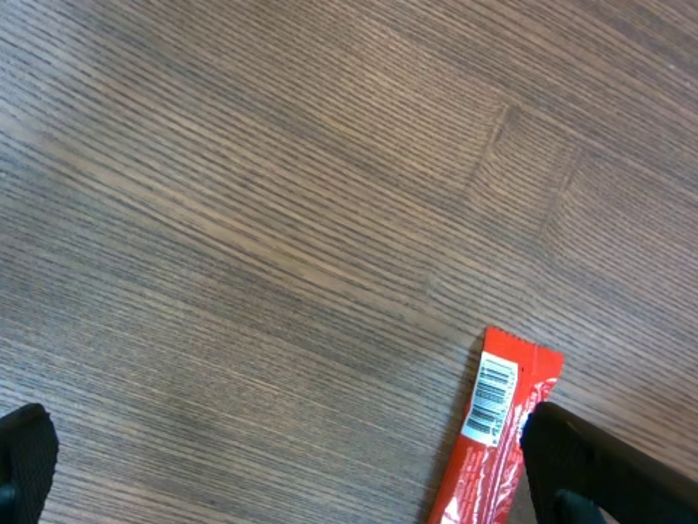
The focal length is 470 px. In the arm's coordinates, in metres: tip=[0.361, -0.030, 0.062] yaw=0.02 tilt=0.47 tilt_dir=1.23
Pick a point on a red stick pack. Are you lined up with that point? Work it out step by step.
Red stick pack: pixel (518, 368)
Where the gripper would land: (254, 353)
Offset right in the image ≈ 0.102 m
Offset up in the image ≈ -0.008 m
Image right, in the arm's axes = (cos(yaw), sin(yaw)) = (cos(0.02), sin(0.02)) = (1.000, 0.020)
Image up, in the arm's axes = (-sin(yaw), cos(yaw)) = (-0.020, 1.000)
Move = offset right × image right + offset up × image up = 0.102 × (1.000, 0.020) + (-0.008) × (-0.020, 1.000) = (0.102, -0.006) m
Target = tip + move = (0.361, -0.030) + (0.102, -0.006) = (0.463, -0.036) m
Distance to move = √(0.102² + (-0.006)²) = 0.102 m
Lined up (within 0.02 m)? 0.102 ≥ 0.02, so no
